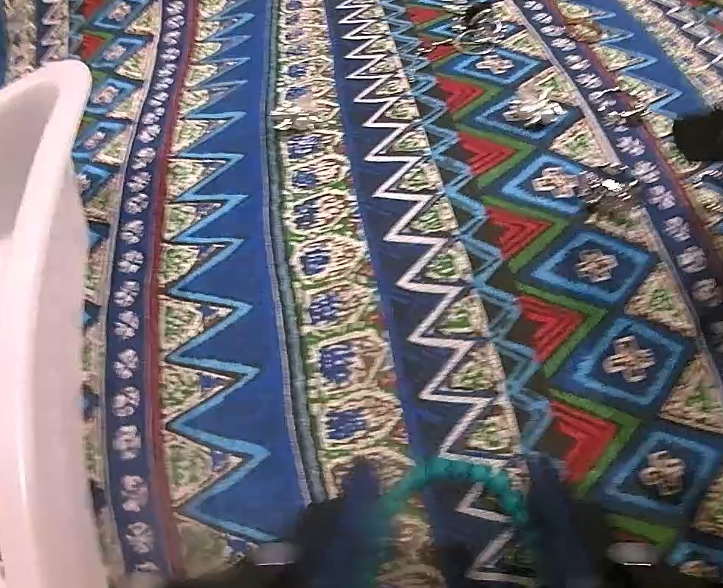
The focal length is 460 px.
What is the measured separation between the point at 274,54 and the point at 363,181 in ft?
0.345

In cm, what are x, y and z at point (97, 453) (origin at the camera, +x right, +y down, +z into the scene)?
(-9.3, 4.9, 12.9)

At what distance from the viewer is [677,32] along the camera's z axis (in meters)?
0.190

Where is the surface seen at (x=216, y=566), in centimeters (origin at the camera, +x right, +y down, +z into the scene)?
(-4.5, 7.5, 10.9)

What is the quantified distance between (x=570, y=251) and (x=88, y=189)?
0.688 feet

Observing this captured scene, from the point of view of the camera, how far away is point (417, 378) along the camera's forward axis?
0.124 m

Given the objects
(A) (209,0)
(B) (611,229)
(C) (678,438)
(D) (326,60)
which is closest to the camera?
(C) (678,438)

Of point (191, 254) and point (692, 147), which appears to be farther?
point (191, 254)

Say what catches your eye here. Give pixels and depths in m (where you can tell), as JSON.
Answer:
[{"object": "turquoise beaded bracelet", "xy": [419, 544]}, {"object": "blue patterned bedspread", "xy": [301, 234], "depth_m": 0.152}]

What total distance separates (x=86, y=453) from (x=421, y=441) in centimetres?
11.5

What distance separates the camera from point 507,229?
142mm

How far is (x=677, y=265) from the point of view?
12.7 cm

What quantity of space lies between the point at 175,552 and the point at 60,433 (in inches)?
2.42

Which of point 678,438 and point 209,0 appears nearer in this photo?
point 678,438

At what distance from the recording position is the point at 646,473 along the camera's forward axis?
0.329 feet

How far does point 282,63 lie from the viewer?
20.0 cm

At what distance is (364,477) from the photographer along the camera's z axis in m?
0.105

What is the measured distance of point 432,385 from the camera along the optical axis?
0.401ft
